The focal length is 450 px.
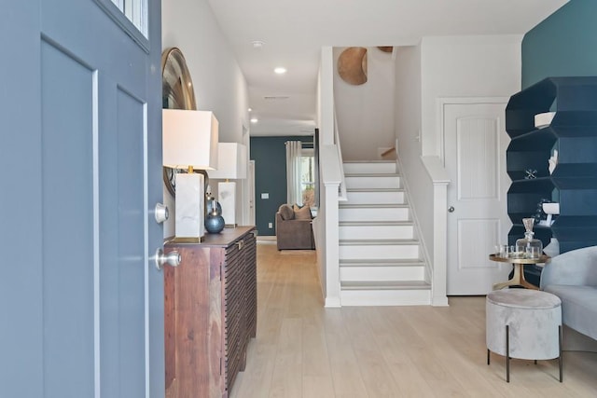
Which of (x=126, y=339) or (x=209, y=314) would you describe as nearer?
(x=126, y=339)

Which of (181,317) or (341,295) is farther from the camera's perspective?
(341,295)

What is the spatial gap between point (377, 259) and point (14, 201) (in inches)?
177

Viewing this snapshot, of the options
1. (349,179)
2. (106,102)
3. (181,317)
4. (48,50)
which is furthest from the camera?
(349,179)

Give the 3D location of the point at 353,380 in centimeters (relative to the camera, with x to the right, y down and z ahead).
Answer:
(32, 105, 258)

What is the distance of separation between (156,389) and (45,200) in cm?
74

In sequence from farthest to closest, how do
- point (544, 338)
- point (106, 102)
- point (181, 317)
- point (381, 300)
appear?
1. point (381, 300)
2. point (544, 338)
3. point (181, 317)
4. point (106, 102)

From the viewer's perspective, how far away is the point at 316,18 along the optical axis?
3.99 meters

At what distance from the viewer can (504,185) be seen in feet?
15.3

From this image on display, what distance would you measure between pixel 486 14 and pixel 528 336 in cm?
288

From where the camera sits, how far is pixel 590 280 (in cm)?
292

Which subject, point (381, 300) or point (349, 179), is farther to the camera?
point (349, 179)

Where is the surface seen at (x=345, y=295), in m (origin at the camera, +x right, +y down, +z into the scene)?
(0.46, 0.94, 4.34)

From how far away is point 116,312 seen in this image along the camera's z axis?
922 millimetres

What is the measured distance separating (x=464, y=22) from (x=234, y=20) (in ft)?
7.03

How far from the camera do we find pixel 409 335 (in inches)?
135

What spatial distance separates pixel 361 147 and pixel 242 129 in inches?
87.2

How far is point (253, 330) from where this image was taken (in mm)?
3242

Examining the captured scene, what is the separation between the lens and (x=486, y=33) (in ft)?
14.8

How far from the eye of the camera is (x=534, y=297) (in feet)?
8.52

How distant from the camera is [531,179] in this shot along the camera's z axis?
3768mm

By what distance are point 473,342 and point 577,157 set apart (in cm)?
156

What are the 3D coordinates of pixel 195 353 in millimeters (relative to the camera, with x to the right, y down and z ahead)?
(-480, 721, 2076)
